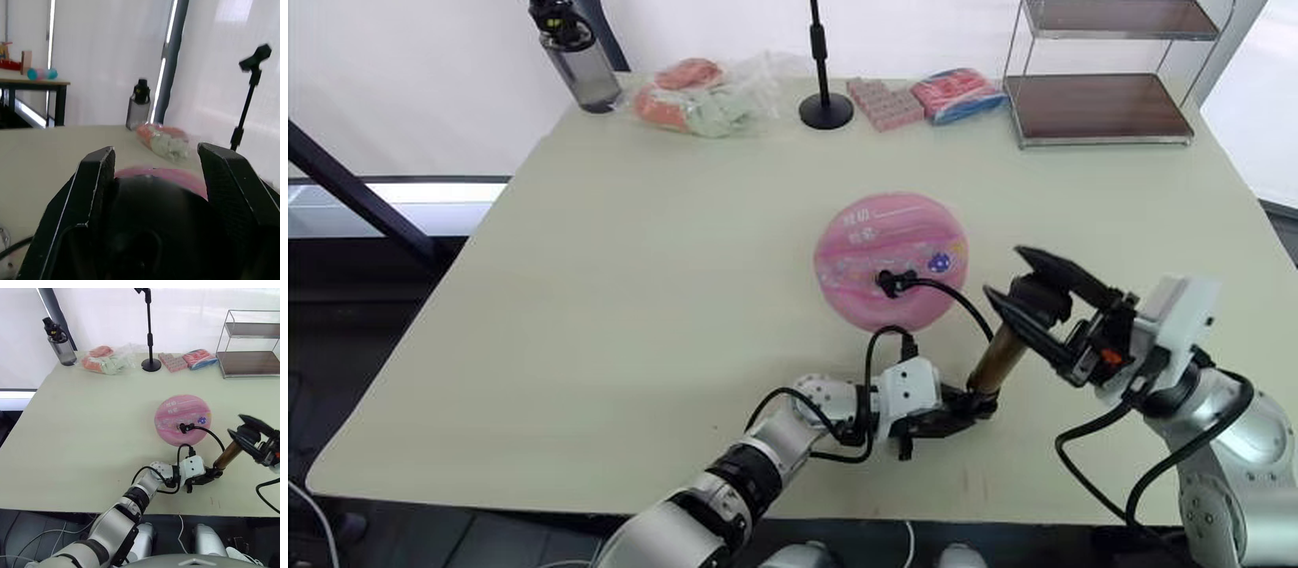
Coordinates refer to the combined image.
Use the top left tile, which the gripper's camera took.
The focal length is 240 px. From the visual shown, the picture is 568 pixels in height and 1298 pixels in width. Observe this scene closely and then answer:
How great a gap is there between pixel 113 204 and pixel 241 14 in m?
1.024

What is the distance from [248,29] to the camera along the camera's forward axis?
2.835 ft

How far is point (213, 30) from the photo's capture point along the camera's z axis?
3.176 feet

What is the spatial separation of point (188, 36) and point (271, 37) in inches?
14.34

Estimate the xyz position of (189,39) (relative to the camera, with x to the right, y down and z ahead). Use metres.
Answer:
(0.225, -0.456, 1.058)

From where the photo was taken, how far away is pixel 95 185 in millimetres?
67

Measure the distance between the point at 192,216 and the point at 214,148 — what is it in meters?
0.030

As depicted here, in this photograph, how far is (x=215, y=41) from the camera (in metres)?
0.964

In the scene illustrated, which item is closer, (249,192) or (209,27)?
(249,192)

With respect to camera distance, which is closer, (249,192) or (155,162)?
(249,192)

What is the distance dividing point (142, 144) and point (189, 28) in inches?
23.76

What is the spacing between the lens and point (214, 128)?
994 mm

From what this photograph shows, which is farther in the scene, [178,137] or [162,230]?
[178,137]

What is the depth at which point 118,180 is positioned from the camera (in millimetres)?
84

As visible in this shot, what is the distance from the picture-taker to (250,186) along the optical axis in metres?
0.065

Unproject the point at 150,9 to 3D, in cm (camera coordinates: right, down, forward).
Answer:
(5.2, -66.9, 119.2)

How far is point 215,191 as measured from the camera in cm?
8.1
